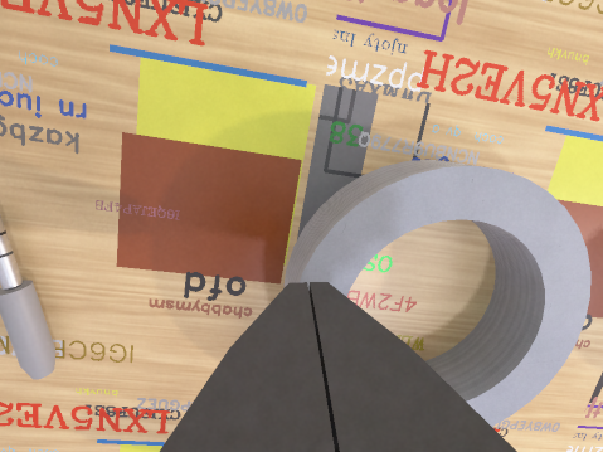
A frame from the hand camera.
Could you estimate how far the roll of tape at pixel (524, 258) is from the fingertips of the gripper? (in centimetres) Just the number. 8
Could you estimate how far the plug at pixel (16, 300) is from the fingertips of the gripper? (in centimetres) Just the number. 10
Could you estimate how far the spot at pixel (20, 189) is from the fingertips of the gripper? (in centimetres) Just the number. 11
